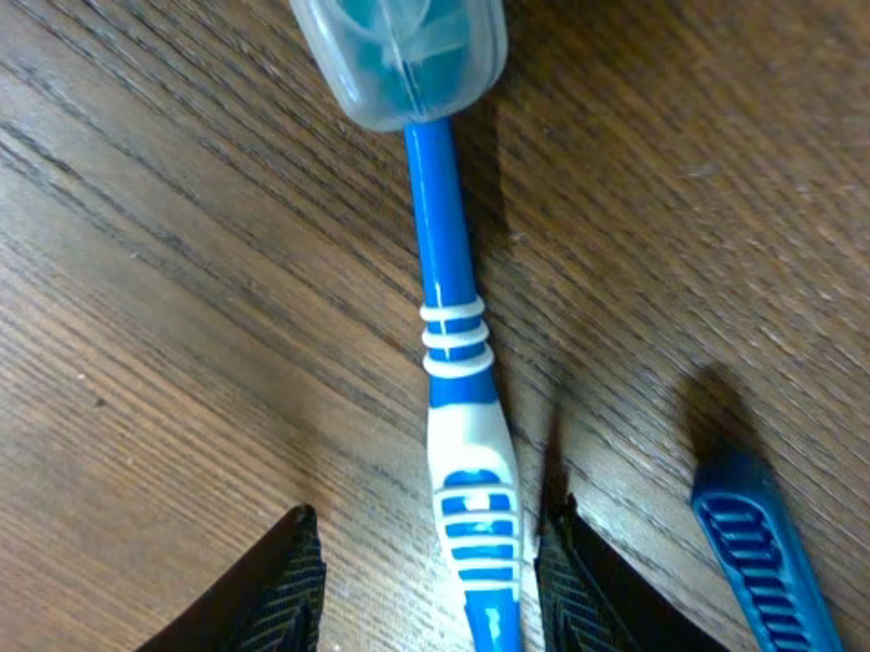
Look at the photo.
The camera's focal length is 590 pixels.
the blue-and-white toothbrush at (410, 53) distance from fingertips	71 millimeters
